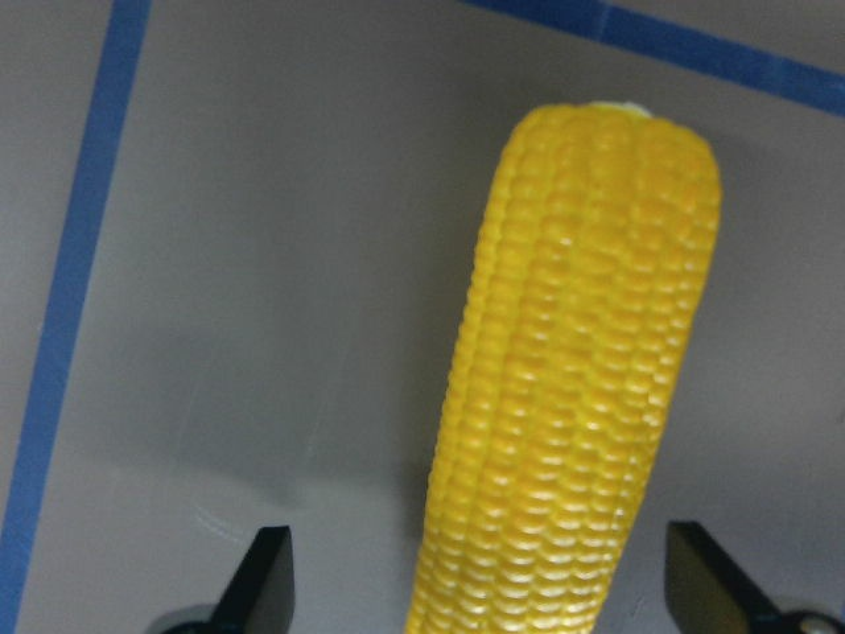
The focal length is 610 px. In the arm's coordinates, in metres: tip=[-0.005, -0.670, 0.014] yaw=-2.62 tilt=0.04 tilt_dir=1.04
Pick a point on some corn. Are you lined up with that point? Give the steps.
Corn: at (597, 238)
Where the gripper would land: (473, 538)
Error right in the image: about 0.022 m
Error up in the image: about 0.078 m
Image right, in the arm's axes = (cos(yaw), sin(yaw)) = (cos(-2.62), sin(-2.62)) = (-0.867, -0.498)
Image up, in the arm's axes = (-sin(yaw), cos(yaw)) = (0.498, -0.867)
Move = error right * image right + error up * image up = 0.022 * (-0.867, -0.498) + 0.078 * (0.498, -0.867) = (0.020, -0.079) m
Goal = tip + move = (-0.005, -0.670) + (0.020, -0.079) = (0.015, -0.749) m
Distance to move = sqrt(0.020^2 + (-0.079)^2) = 0.081 m
Lined up (within 0.02 m)? 0.081 >= 0.02, so no
